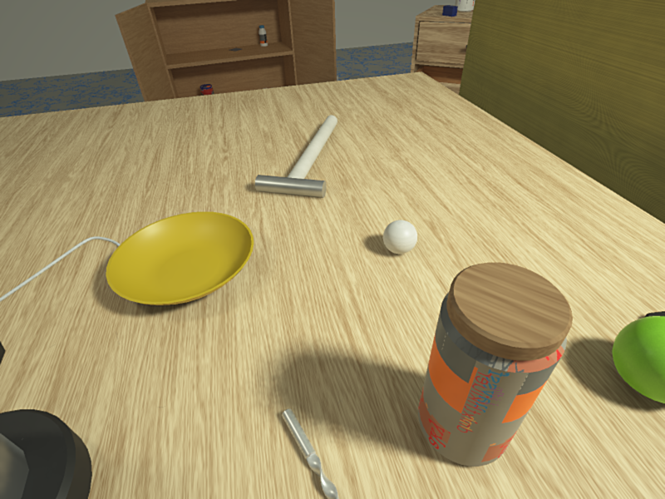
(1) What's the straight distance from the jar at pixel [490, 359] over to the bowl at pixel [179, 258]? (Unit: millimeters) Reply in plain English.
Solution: The jar at pixel [490, 359] and the bowl at pixel [179, 258] sit about 400 mm from each other.
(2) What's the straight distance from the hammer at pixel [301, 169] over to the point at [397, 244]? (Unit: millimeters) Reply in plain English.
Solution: The hammer at pixel [301, 169] and the point at [397, 244] sit about 243 mm from each other.
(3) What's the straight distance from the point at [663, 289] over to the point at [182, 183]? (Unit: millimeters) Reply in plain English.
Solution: The point at [663, 289] and the point at [182, 183] sit about 683 mm from each other.
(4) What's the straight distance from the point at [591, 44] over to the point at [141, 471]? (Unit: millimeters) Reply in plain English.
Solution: The point at [591, 44] and the point at [141, 471] sit about 960 mm from each other.
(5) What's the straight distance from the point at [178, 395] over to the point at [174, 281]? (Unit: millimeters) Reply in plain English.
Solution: The point at [178, 395] and the point at [174, 281] sit about 153 mm from each other.
